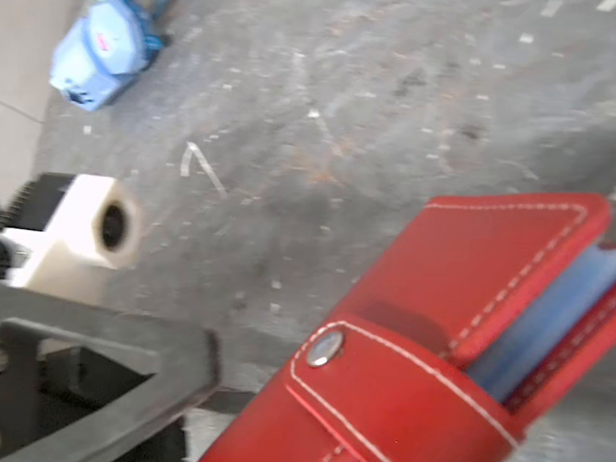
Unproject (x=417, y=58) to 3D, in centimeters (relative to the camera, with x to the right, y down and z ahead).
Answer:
(5.0, -7.6, 26.4)

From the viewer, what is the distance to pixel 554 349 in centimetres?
9.4

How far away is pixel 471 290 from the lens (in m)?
0.096

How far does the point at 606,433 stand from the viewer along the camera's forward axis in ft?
0.555

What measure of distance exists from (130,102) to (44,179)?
0.266 meters

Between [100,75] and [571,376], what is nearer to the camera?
[571,376]

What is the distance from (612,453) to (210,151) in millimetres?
276

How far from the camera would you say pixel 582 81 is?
0.696 ft

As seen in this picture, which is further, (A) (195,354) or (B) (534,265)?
(A) (195,354)

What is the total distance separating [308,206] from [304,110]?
0.191 ft

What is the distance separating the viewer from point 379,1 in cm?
29.1

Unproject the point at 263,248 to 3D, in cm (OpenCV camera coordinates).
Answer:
(-2.8, 1.1, 29.1)

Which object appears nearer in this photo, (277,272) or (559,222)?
(559,222)

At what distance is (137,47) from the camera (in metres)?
0.417

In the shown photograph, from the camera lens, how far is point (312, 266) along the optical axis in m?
0.264

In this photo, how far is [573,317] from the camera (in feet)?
0.317

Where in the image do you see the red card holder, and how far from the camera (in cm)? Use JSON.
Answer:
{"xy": [499, 252], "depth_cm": 9.9}

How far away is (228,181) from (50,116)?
39.1 cm
